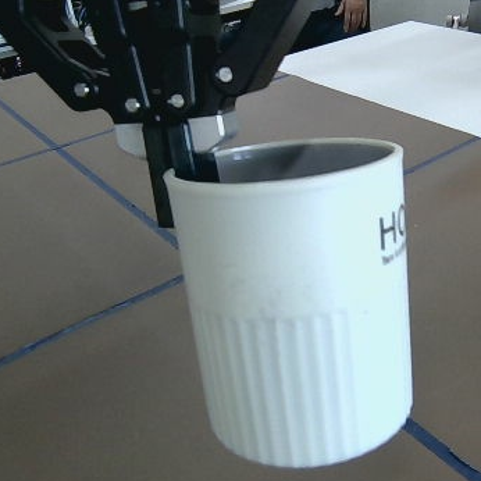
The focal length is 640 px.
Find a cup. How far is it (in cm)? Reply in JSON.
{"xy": [292, 245], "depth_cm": 21.4}
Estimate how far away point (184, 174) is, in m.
0.254
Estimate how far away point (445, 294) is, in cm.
54.1
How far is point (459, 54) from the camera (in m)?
1.477
